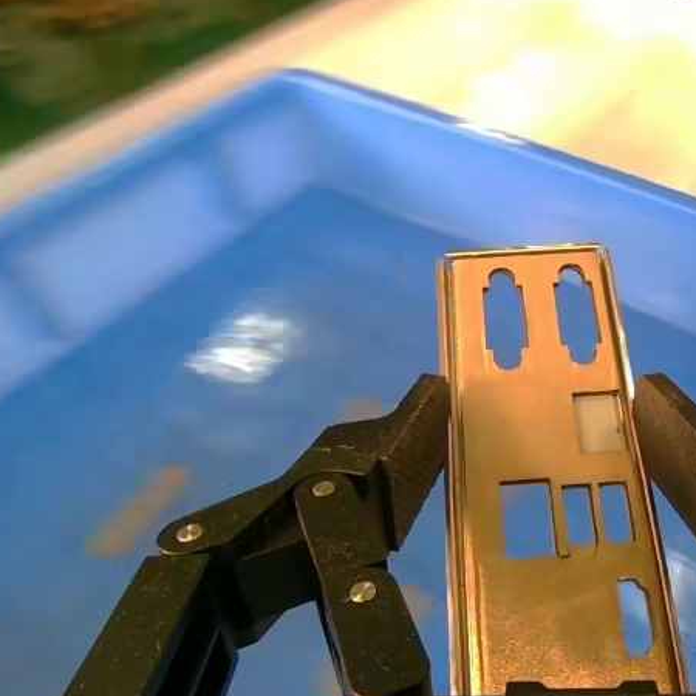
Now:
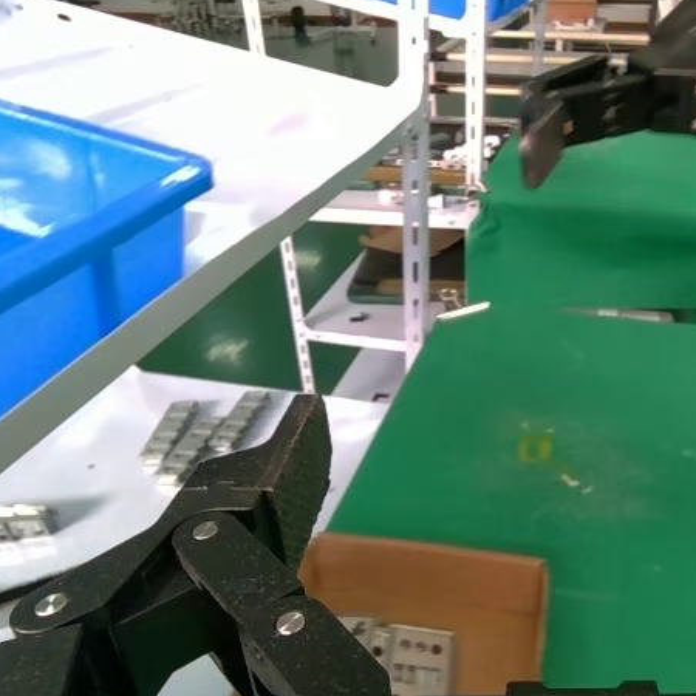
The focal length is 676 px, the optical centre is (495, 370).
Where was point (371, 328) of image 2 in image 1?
out of view
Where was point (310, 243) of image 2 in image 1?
hidden
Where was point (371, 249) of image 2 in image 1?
out of view
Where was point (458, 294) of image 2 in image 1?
out of view
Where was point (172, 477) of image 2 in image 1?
hidden
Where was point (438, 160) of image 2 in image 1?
out of view
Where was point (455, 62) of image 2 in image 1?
out of view
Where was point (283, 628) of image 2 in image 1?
on the gripper
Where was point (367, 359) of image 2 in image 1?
out of view
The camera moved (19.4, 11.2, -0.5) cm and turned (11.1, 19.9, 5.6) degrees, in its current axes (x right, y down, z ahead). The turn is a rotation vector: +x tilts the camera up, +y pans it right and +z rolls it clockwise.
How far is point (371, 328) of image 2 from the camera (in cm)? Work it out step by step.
Match in image 1: out of view, so can't triangulate
Estimated depth ≈ 174.2 cm
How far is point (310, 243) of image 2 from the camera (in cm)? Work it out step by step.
Match in image 1: hidden, so can't triangulate
Estimated depth ≈ 287.9 cm
